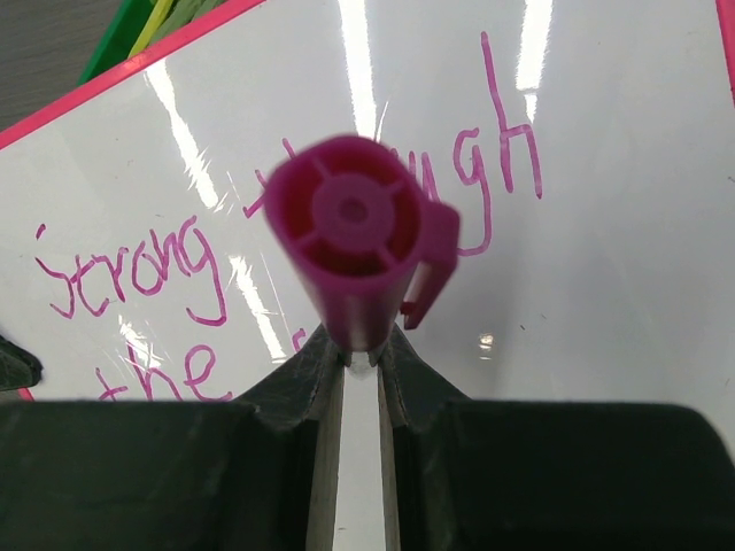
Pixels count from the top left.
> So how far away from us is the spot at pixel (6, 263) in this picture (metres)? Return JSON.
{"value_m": 0.218}
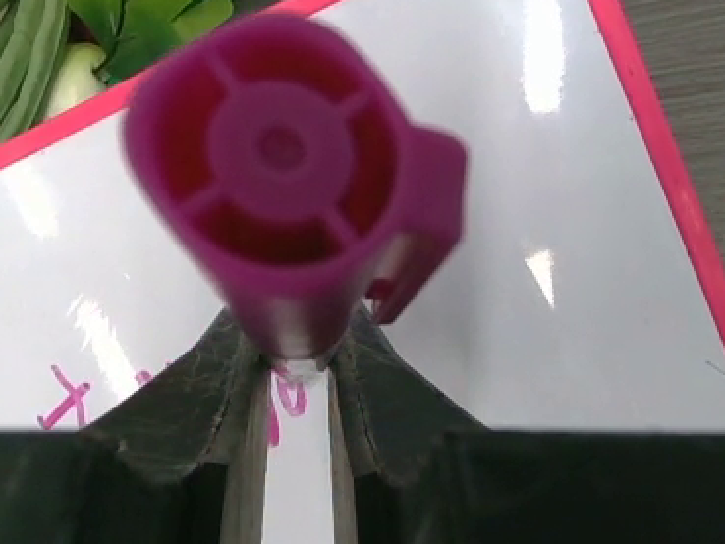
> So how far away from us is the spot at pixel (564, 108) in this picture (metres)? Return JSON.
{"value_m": 0.178}
